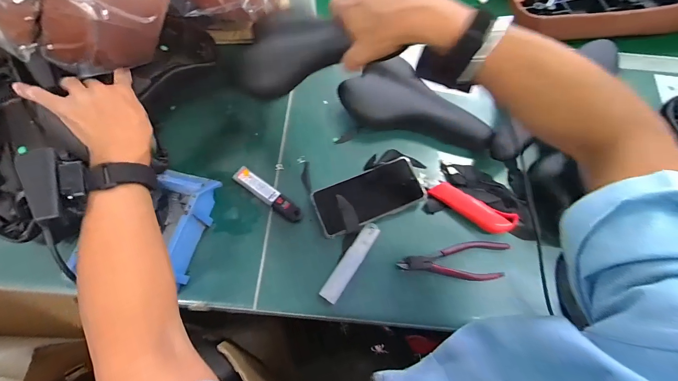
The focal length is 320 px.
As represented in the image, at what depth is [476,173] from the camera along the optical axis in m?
0.527

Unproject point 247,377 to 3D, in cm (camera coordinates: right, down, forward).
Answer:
(-13.1, 26.7, 45.3)

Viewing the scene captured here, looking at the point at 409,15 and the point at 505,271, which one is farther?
the point at 505,271

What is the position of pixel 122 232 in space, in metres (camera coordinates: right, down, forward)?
(-0.188, 0.036, 0.275)

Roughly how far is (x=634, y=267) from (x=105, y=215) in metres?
0.406

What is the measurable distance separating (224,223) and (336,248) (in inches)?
7.00

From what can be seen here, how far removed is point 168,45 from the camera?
0.511 metres

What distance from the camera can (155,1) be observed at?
1.202 feet

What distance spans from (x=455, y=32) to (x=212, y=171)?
40.9 cm

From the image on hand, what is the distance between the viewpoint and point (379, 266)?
0.484 meters

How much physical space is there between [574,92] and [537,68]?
38 mm

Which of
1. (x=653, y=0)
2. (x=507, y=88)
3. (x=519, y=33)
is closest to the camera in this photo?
(x=519, y=33)

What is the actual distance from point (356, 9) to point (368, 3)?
1.4 cm

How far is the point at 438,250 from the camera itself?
48.1 cm

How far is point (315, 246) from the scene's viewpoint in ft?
1.558

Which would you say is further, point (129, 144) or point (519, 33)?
point (129, 144)

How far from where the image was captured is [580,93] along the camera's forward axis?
0.854 feet

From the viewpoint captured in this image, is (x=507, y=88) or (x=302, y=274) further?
(x=302, y=274)

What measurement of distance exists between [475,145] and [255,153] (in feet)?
1.233

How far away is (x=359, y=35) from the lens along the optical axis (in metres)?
0.319

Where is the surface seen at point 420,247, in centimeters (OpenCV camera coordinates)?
(12.6, 8.8, 48.6)

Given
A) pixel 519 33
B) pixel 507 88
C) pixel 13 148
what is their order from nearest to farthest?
pixel 519 33 < pixel 507 88 < pixel 13 148

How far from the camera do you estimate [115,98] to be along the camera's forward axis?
353mm
